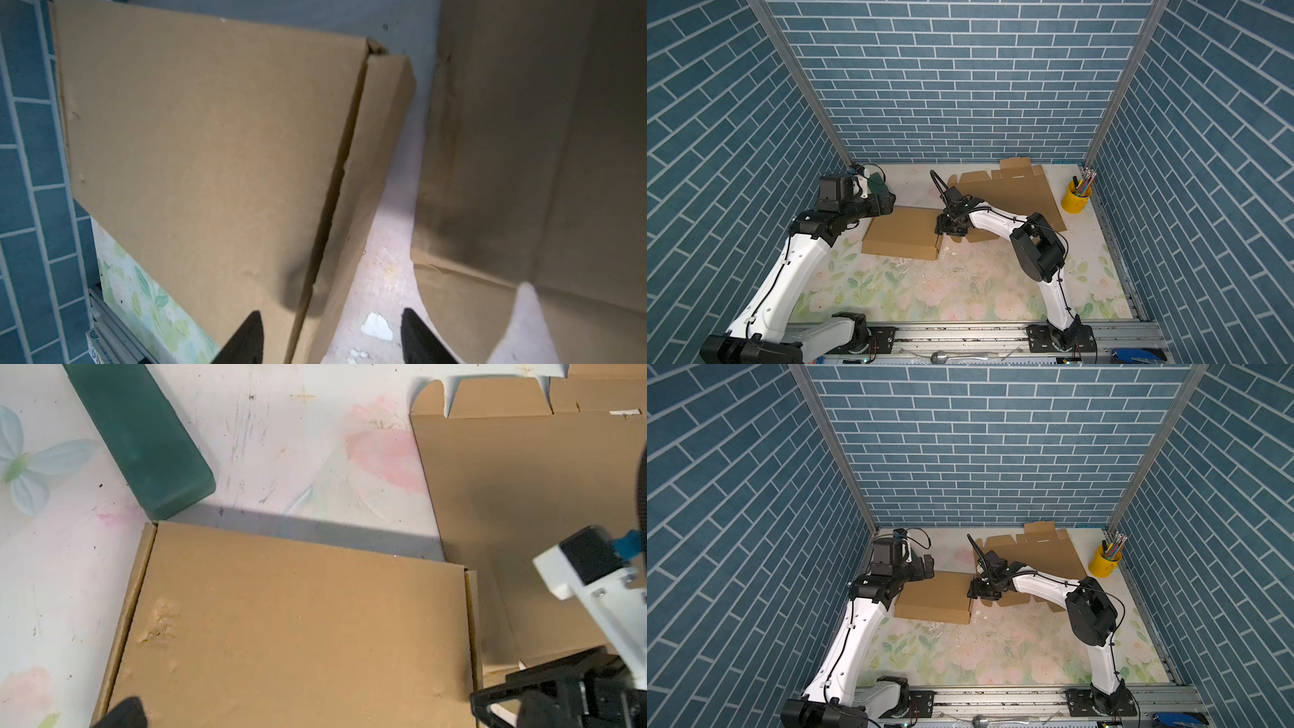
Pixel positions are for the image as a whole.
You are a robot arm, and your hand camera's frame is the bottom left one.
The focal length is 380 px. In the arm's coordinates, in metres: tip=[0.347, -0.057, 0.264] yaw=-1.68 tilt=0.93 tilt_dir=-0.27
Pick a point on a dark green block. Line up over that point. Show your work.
Dark green block: at (137, 422)
Going straight down, the gripper lands at: (265, 696)
Gap right in the picture: about -0.135 m
Gap up in the picture: about 0.222 m
Picture right, in the arm's axes = (cos(yaw), sin(yaw)) = (cos(-1.68), sin(-1.68)) = (-0.109, -0.994)
Picture up, in the arm's axes = (-sin(yaw), cos(yaw)) = (0.994, -0.109)
Move = gap right * picture right + gap up * picture up = -0.135 * (-0.109, -0.994) + 0.222 * (0.994, -0.109) = (0.235, 0.110) m
Goal = tip + move = (0.347, -0.057) + (0.235, 0.110) = (0.582, 0.053) m
Length of the move = sqrt(0.235^2 + 0.110^2) = 0.259 m
Lined up before the move (within 0.02 m)? 0.259 >= 0.02, so no
